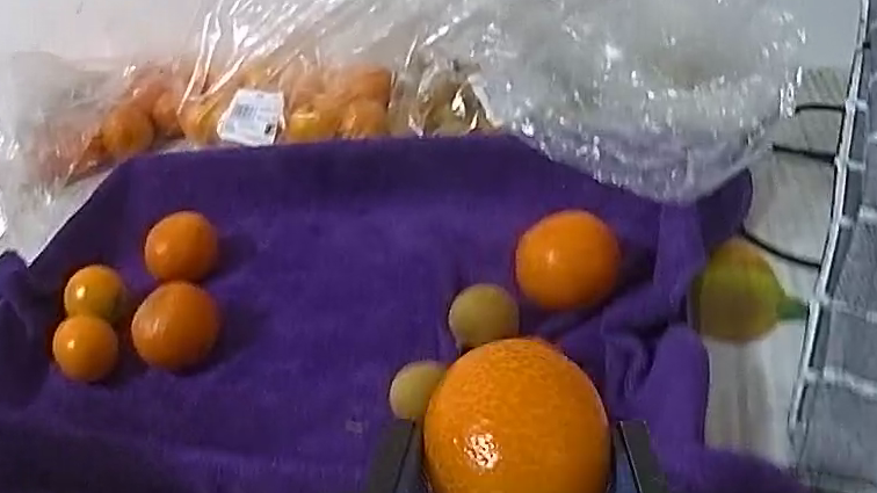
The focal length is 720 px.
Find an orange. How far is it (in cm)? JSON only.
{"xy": [517, 435], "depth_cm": 10.3}
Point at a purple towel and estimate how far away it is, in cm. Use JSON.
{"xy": [350, 247], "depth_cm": 35.6}
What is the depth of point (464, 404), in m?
0.11
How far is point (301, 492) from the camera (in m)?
0.21
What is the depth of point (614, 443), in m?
0.11
